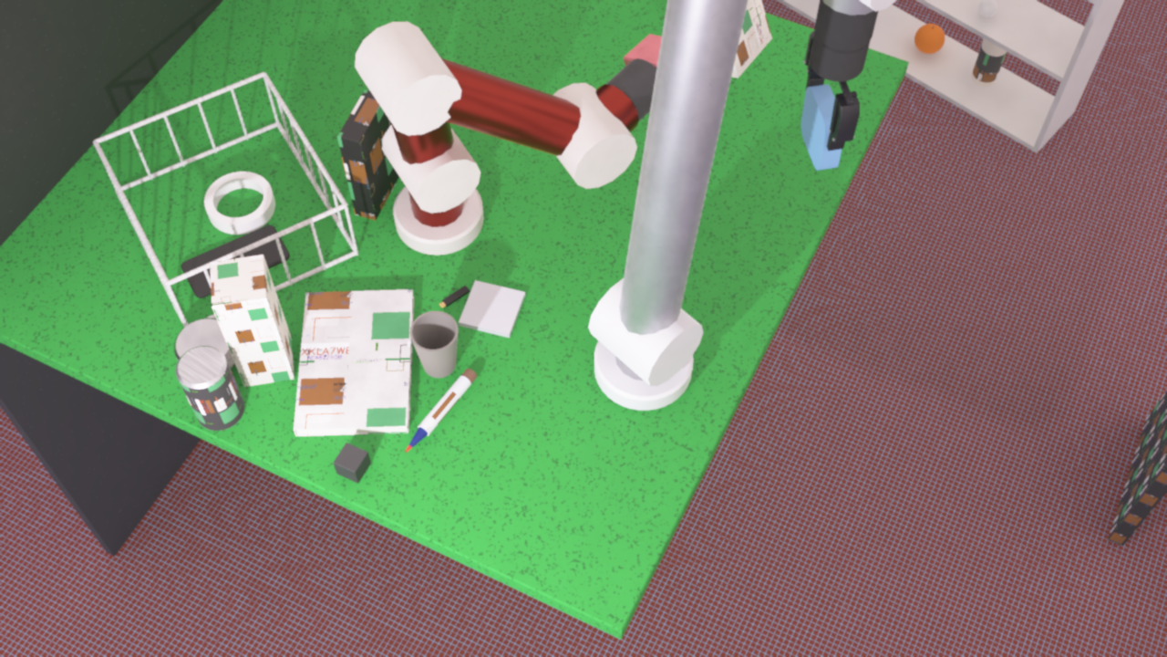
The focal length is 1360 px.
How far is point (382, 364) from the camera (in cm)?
189.8
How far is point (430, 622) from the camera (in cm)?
262.7
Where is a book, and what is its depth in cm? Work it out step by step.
Location: (355, 363)
Edges: (300, 360), (410, 364)
Size in the image = sqrt((410 - 300)^2 + (364 - 360)^2) = 110 px
Actual size ≈ 15.5 cm
Depth = focal length * actual size / size in the image = 1360 * 15.5 / 110 = 191.6 cm
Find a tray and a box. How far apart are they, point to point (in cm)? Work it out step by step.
Tray: pixel (819, 126), depth ≈ 179.6 cm
Box: pixel (252, 319), depth ≈ 177.1 cm
Gap in the image plane ≈ 78.5 cm
Depth gap = 179.6 - 177.1 = 2.5 cm
Distance = sqrt(gap in the image plane^2 + depth gap^2) = sqrt(78.5^2 + 2.5^2) = 78.5 cm
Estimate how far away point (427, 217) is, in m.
1.99
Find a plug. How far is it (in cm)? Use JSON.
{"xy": [454, 297], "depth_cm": 197.7}
